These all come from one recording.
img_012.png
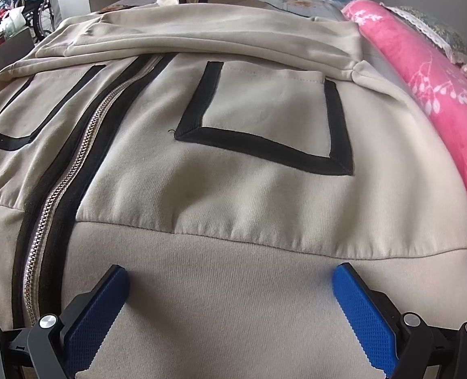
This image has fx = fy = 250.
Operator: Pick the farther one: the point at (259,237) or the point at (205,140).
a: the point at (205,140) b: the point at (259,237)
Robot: a: the point at (205,140)
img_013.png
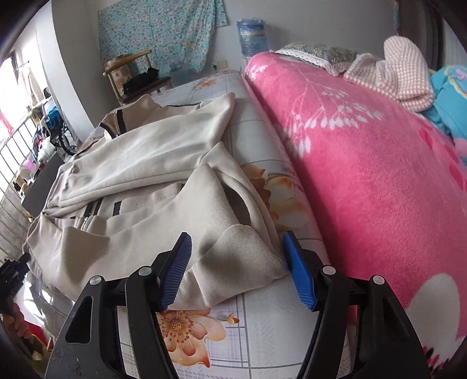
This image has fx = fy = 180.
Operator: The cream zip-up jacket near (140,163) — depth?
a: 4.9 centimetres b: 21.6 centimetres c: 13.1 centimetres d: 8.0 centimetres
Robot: b: 21.6 centimetres
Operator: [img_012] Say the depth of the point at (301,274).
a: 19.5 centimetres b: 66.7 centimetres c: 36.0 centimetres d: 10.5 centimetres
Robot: d: 10.5 centimetres
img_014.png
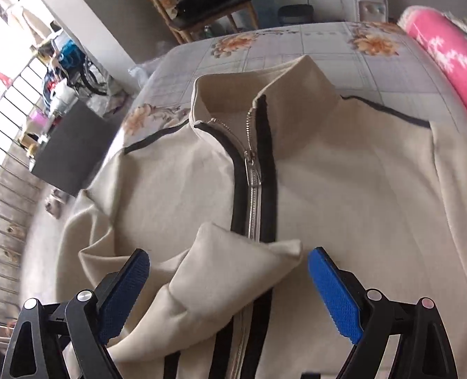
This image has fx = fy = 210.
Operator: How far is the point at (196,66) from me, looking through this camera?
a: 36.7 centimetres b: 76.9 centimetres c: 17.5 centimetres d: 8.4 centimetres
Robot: a: 36.7 centimetres
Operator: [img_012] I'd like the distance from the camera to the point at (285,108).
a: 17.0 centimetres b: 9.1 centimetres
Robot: a: 17.0 centimetres
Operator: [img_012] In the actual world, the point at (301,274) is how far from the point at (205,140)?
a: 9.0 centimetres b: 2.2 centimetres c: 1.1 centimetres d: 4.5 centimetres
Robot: a: 9.0 centimetres
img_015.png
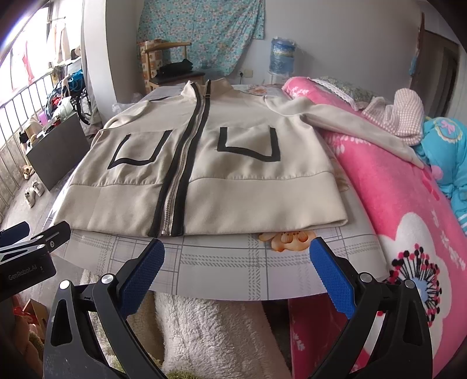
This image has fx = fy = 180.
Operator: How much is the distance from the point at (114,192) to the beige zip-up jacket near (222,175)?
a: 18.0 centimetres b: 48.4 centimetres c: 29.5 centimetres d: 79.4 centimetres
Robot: a: 18.0 centimetres
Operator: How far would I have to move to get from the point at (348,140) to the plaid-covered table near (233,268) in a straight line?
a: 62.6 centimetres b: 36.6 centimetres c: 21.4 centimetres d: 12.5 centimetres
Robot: b: 36.6 centimetres
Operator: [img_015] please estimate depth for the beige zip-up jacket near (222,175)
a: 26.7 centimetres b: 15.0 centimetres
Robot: a: 26.7 centimetres
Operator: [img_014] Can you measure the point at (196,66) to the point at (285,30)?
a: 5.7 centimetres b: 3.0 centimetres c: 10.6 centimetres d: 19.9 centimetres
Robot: d: 19.9 centimetres
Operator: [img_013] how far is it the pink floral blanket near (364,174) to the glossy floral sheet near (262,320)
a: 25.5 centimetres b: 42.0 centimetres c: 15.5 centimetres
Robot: c: 15.5 centimetres
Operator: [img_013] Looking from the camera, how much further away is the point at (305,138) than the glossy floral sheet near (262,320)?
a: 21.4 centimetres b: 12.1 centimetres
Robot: b: 12.1 centimetres
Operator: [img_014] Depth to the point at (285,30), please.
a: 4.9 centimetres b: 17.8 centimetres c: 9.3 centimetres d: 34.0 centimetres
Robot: d: 34.0 centimetres
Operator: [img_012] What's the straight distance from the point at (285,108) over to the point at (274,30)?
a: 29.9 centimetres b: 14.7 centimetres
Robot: b: 14.7 centimetres
